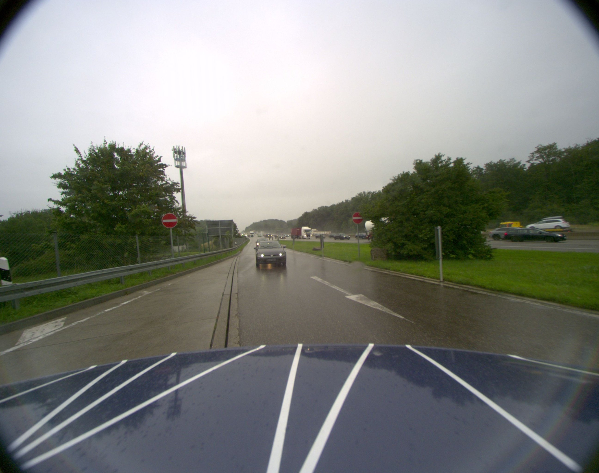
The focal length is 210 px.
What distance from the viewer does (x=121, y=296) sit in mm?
6335

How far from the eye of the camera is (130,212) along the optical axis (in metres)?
13.4

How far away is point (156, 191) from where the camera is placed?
52.8ft

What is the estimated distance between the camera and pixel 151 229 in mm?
13986

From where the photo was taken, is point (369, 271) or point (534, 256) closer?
point (369, 271)

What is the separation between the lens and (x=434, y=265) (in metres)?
9.65

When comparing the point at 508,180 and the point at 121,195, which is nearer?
the point at 121,195

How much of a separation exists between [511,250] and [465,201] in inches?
292

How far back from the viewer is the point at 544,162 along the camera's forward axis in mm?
66986

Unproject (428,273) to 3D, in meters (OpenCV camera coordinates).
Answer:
(4.72, 1.28, 7.75)

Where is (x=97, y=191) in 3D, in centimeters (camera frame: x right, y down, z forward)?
(-1223, -287, 1268)

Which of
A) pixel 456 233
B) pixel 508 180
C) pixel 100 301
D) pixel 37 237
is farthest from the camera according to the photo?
pixel 508 180

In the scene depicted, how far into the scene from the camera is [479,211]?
9.45m

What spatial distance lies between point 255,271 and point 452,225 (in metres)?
9.65

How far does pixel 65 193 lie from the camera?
1381 centimetres

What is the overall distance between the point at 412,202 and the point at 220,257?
14851 mm

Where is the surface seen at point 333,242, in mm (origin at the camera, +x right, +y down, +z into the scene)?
(5553, 556, 35845)

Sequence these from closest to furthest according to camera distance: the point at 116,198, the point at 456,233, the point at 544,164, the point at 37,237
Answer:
the point at 456,233
the point at 116,198
the point at 37,237
the point at 544,164

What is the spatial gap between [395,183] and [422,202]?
167 centimetres

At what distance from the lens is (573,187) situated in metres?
65.5

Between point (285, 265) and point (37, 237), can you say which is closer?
point (285, 265)

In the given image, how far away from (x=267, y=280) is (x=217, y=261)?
27.4 feet

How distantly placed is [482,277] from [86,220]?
2015 centimetres
